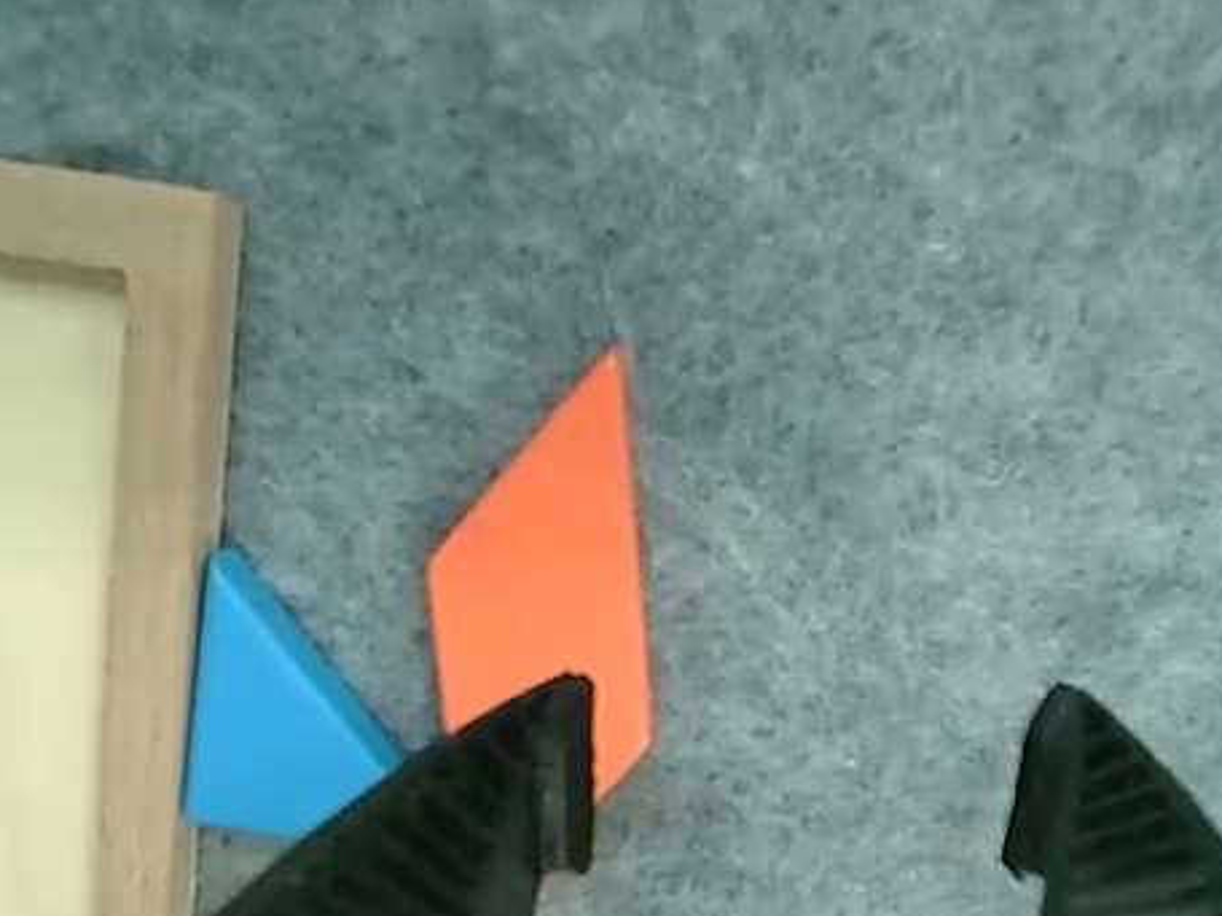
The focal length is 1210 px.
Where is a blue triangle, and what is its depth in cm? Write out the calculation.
Position in the image: (267, 713)
Edge pixels: (188, 753), (318, 649)
Apparent size = √((318 − 188)² + (753 − 649)²) = 166 px
Real size ≈ 2.0 cm
Depth = focal length × real size / apparent size = 1210 × 2.0 / 166 = 14.6 cm
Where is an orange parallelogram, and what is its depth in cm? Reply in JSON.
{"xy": [549, 578], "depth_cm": 14.7}
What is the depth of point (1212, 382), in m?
0.150
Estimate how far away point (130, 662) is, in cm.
14.8
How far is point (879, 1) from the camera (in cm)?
14.2
